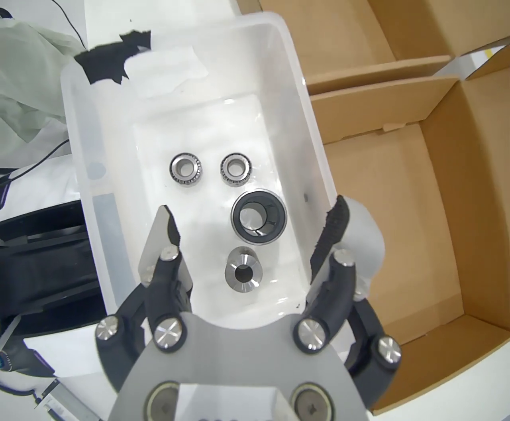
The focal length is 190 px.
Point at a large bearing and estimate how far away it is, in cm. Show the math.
Location: (185, 166)
Edges: (169, 169), (201, 169)
Apparent span = 201 - 169 = 32 px
True span ≈ 3.7 cm
Depth = focal length * true span / apparent span = 190 * 3.7 / 32 = 22.0 cm
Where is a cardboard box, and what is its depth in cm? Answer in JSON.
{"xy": [416, 145], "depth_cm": 25.2}
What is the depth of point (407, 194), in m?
0.247
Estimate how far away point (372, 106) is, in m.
0.204
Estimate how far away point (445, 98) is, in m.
0.214
